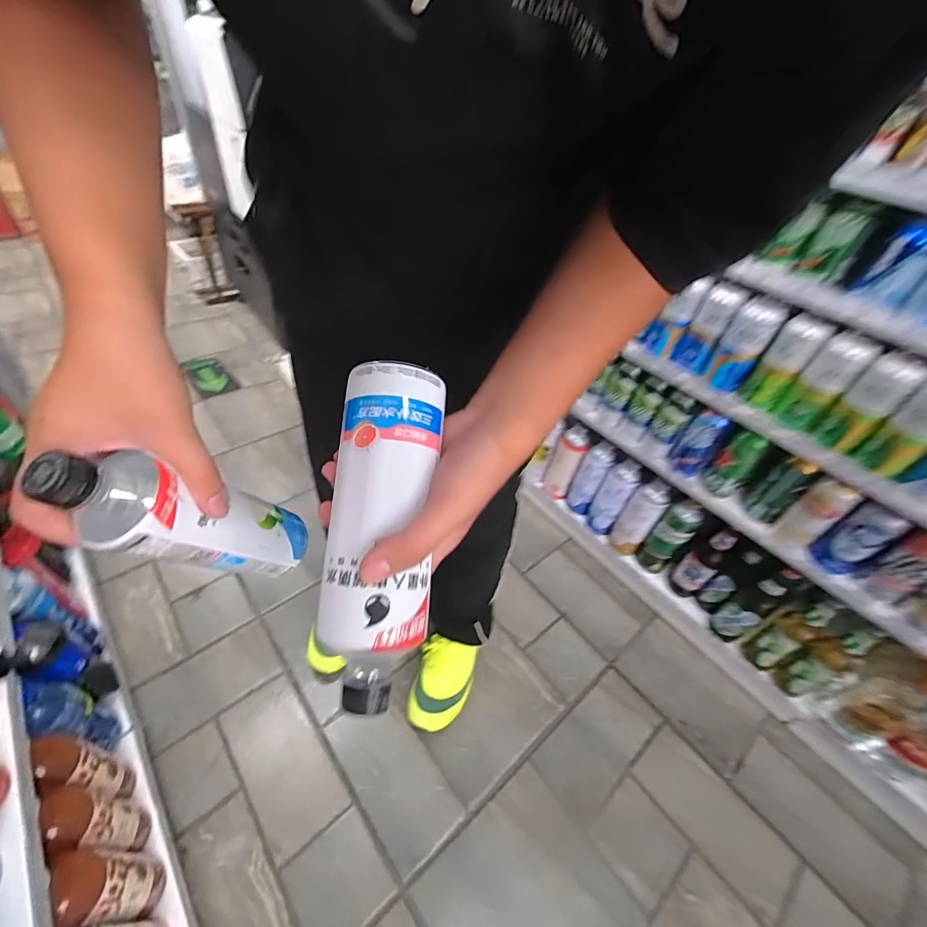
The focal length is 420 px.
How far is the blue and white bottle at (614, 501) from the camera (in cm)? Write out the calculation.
Endpoints: (635, 463), (591, 530)
Actual size ≈ 21.6 cm
Apparent size = √((635 − 591)² + (530 − 463)²) = 80 px
Depth = focal length × actual size / apparent size = 420 × 21.6 / 80 = 113.4 cm
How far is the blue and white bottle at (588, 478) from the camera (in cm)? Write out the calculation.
Endpoints: (609, 444), (571, 511)
Actual size ≈ 21.2 cm
Apparent size = √((609 − 571)² + (511 − 444)²) = 77 px
Depth = focal length × actual size / apparent size = 420 × 21.2 / 77 = 115.6 cm
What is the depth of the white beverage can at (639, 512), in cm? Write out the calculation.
Endpoints: (664, 483), (615, 551)
Actual size ≈ 21.6 cm
Apparent size = √((664 − 615)² + (551 − 483)²) = 84 px
Depth = focal length × actual size / apparent size = 420 × 21.6 / 84 = 108.0 cm
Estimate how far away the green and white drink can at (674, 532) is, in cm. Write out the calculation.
Endpoints: (696, 504), (644, 569)
Actual size ≈ 20.8 cm
Apparent size = √((696 − 644)² + (569 − 504)²) = 83 px
Depth = focal length × actual size / apparent size = 420 × 20.8 / 83 = 105.3 cm
